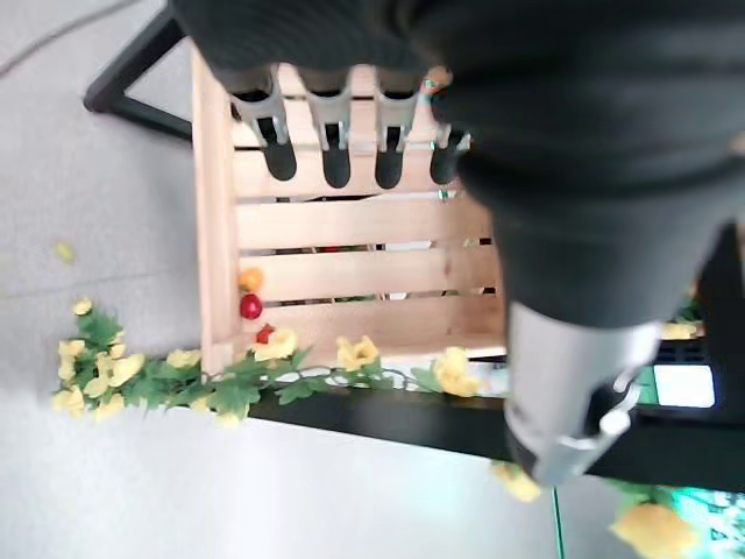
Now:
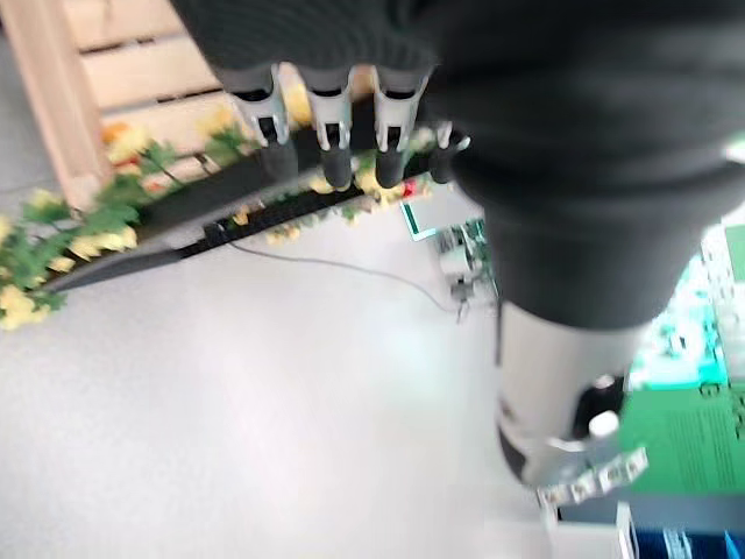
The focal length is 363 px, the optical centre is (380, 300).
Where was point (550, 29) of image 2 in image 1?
on the gripper
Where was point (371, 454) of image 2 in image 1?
out of view
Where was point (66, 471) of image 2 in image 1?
[104, 527]
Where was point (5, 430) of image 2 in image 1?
[65, 472]
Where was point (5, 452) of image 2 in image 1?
[57, 495]
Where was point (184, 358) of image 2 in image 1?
[240, 429]
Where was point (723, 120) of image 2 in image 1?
on the gripper
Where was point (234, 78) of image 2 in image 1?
on the gripper
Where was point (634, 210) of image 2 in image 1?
on the gripper
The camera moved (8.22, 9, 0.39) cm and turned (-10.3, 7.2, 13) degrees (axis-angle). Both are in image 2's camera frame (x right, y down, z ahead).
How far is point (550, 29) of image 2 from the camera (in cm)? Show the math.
In image 1: it moves with the camera, so can't triangulate
Depth ≈ 7.2 cm
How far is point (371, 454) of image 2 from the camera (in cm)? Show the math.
In image 1: out of view, so can't triangulate
Depth ≈ 112.3 cm
